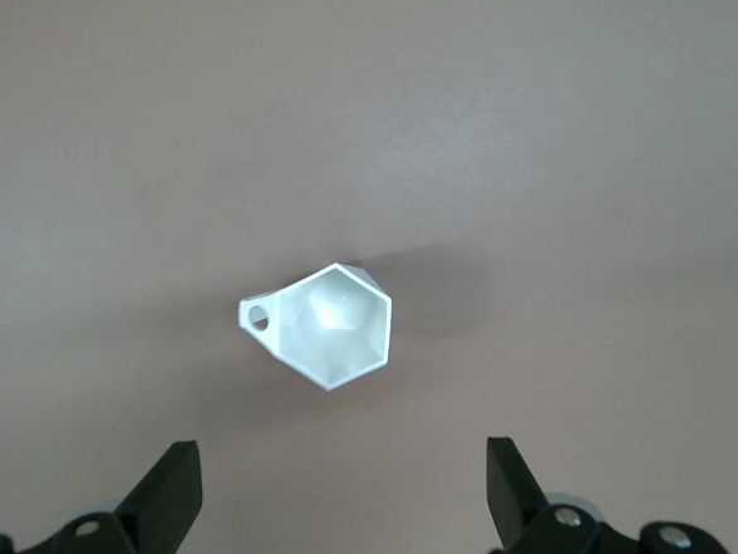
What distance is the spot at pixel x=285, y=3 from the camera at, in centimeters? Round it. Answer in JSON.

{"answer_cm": 38}

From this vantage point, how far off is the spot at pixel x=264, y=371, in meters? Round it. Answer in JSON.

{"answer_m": 0.43}

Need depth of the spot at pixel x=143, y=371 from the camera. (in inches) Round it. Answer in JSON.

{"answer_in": 17}

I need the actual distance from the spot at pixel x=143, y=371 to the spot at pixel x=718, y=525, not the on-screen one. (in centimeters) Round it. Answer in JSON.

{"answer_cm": 53}

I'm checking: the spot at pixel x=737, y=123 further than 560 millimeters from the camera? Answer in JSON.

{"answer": false}

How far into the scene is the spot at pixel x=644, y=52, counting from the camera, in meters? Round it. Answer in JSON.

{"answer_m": 0.38}

